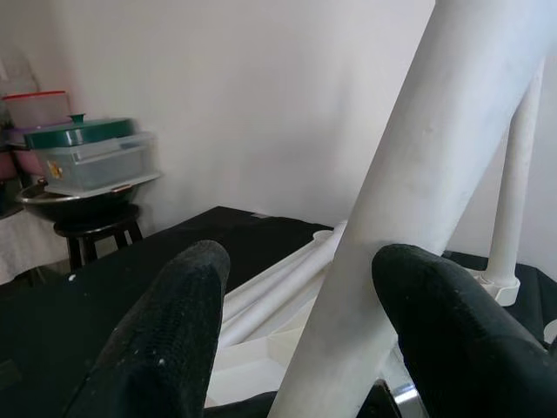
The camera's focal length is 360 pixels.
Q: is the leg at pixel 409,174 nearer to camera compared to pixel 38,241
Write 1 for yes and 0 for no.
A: 1
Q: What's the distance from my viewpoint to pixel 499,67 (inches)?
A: approximately 3.6 in
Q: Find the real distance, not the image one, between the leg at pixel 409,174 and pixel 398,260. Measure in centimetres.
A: approximately 2.7 cm
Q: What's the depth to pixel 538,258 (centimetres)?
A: approximately 64.5 cm
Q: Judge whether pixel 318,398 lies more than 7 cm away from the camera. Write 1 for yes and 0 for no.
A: 1
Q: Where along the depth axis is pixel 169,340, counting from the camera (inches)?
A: approximately 2.4 in
